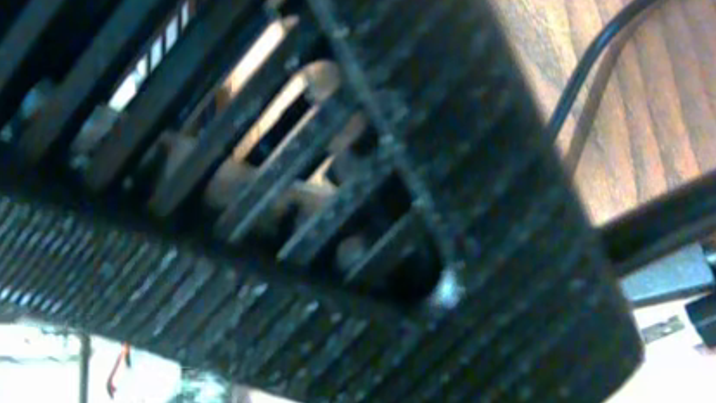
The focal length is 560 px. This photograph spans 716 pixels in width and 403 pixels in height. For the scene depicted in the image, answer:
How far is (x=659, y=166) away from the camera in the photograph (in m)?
0.171

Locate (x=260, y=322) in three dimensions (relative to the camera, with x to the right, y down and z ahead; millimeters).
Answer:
(-7, 8, 38)

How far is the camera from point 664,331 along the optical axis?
163 millimetres

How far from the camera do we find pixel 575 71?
0.635ft

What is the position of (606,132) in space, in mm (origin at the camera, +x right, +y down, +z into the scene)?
(78, -22, 183)

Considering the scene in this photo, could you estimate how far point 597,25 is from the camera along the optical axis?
0.191 metres

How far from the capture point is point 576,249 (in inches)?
1.49

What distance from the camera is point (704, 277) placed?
0.496 ft

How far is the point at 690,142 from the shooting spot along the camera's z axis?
16.7 centimetres

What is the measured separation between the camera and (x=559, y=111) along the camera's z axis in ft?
0.637

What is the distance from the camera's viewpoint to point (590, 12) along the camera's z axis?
193 millimetres

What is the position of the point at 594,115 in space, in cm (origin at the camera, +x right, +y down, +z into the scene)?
(7.6, -2.8, 18.7)
